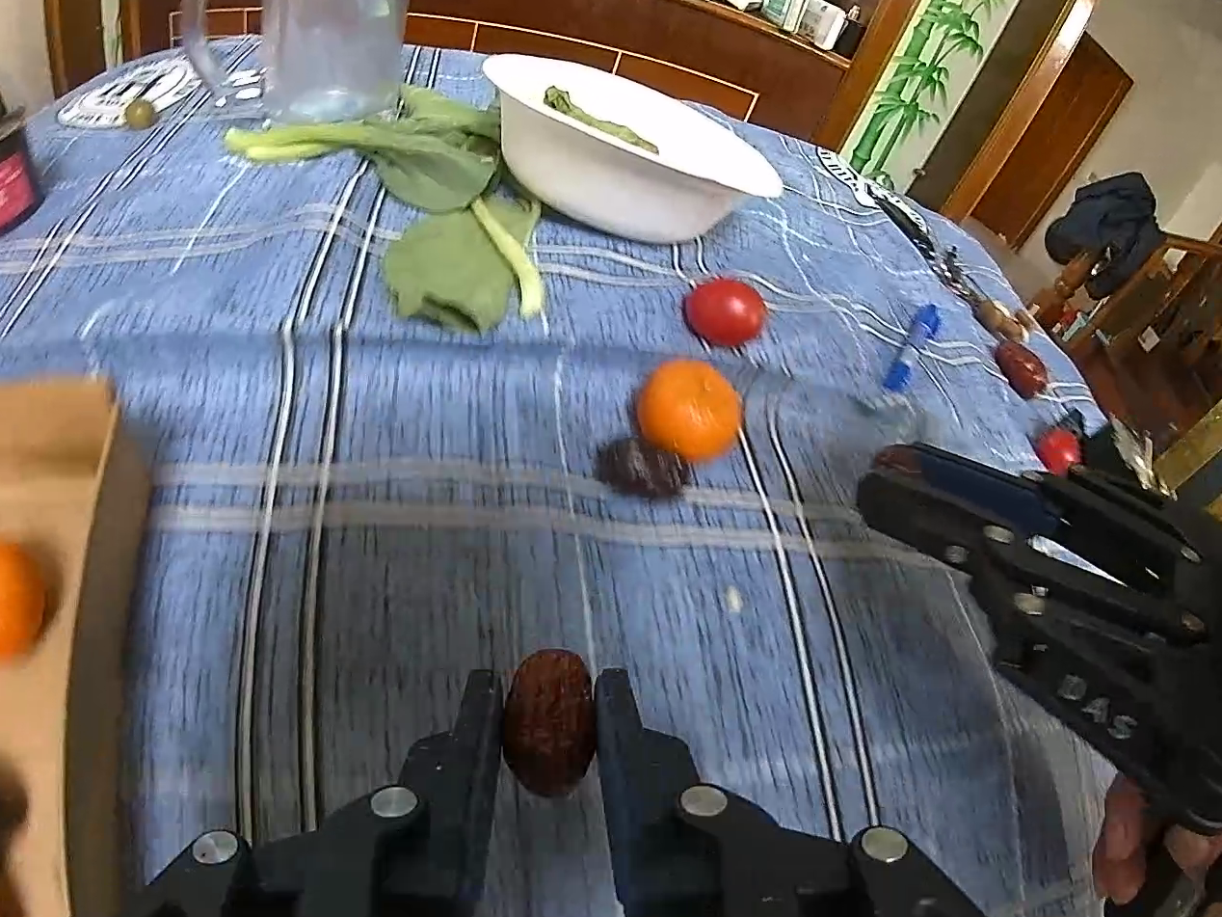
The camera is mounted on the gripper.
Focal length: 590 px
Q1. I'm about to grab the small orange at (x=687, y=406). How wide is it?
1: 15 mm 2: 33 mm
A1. 2

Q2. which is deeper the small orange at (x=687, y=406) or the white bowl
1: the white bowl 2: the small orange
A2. 1

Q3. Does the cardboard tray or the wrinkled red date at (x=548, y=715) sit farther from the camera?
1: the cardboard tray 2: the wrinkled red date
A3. 1

